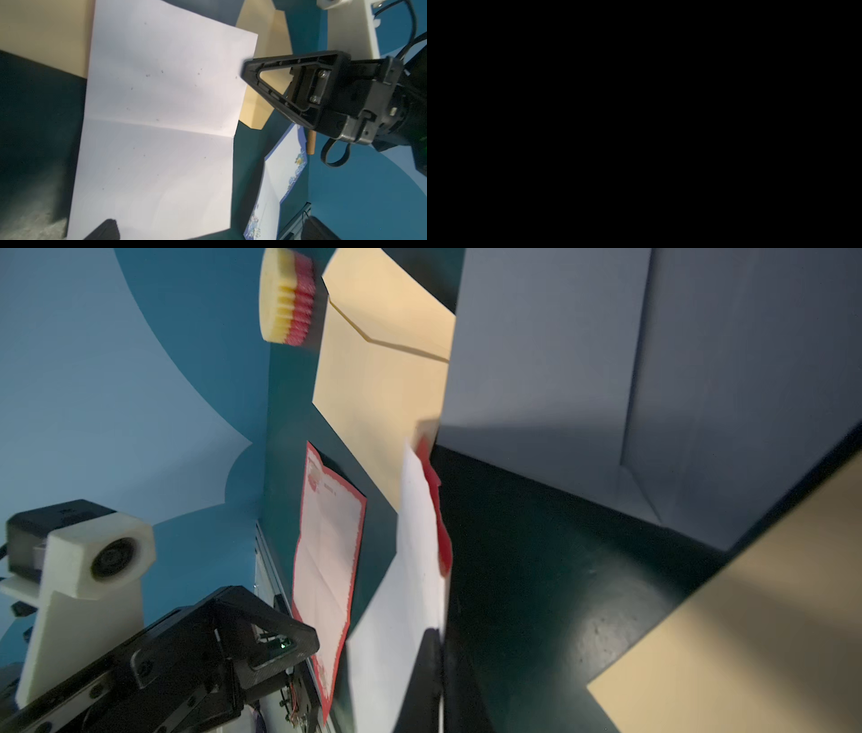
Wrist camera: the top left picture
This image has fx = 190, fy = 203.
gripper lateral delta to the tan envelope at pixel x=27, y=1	left 102 mm
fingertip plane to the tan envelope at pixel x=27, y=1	57 mm
